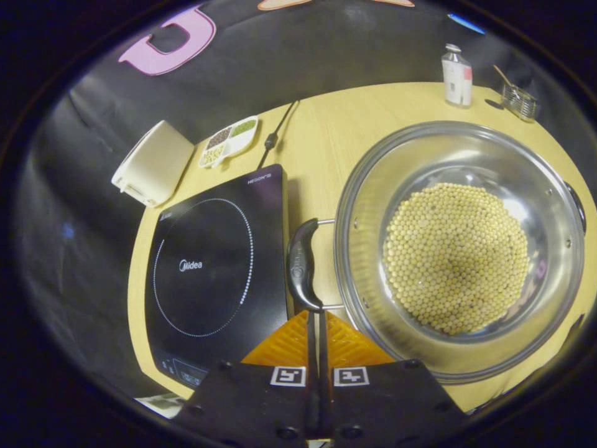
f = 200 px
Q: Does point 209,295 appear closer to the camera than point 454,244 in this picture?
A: No
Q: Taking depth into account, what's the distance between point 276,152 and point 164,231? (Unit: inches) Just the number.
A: 10.0
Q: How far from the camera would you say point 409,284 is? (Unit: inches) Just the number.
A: 6.7
